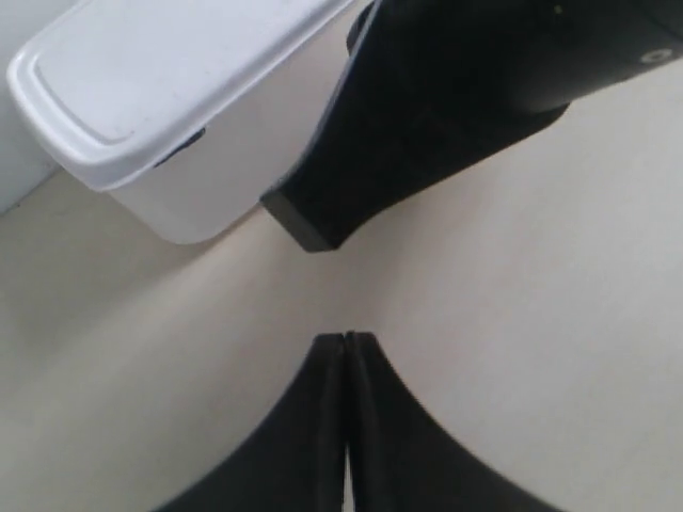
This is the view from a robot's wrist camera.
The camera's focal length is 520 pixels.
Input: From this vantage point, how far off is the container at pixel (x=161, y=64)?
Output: 20.5 cm
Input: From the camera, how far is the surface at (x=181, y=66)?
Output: 19.9 cm
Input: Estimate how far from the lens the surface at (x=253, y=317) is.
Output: 20.4 cm
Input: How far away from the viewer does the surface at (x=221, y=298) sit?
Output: 21.3 cm
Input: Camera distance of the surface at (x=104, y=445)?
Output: 19.2 cm
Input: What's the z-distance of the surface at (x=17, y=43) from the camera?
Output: 24.9 cm
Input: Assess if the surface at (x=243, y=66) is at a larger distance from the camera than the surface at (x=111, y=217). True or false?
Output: False
